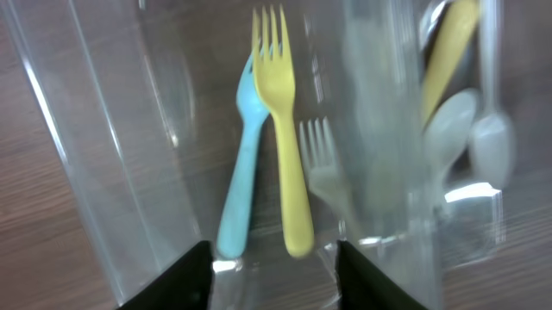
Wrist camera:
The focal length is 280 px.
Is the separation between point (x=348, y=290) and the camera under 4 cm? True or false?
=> false
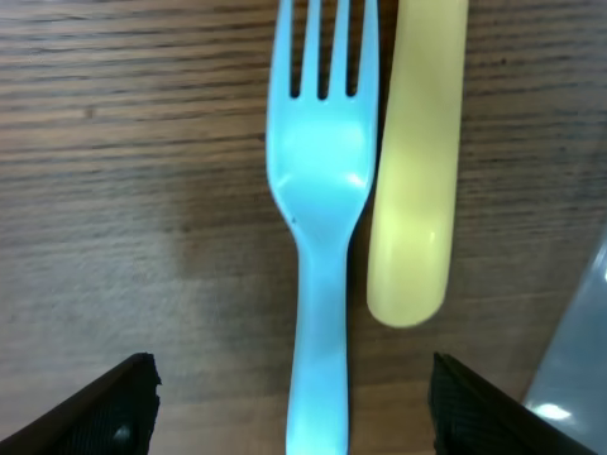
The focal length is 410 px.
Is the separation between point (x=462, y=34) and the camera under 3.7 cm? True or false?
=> false
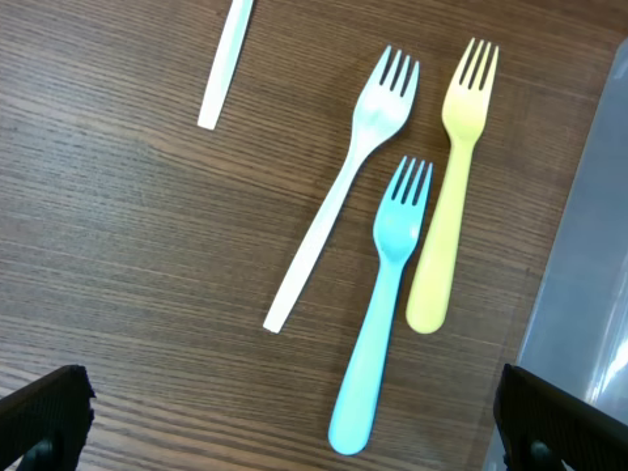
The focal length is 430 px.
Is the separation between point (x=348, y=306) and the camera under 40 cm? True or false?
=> true
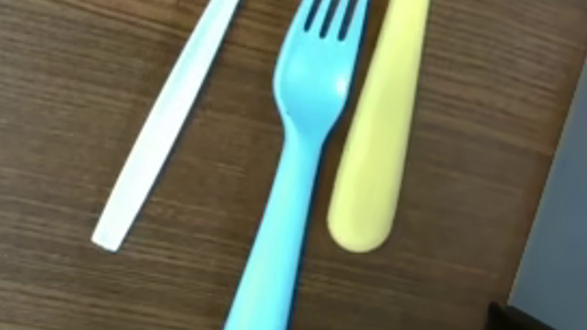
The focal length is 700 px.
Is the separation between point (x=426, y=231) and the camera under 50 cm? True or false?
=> true
